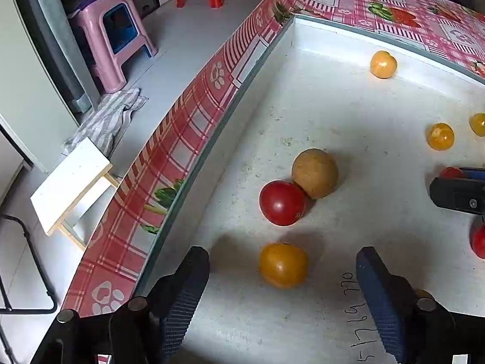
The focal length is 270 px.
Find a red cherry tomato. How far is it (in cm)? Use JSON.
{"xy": [280, 200], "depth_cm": 12.6}
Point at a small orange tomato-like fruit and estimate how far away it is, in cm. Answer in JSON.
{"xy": [384, 65], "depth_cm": 20.7}
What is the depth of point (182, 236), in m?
0.121
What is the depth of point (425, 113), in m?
0.199
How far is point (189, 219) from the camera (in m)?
0.125
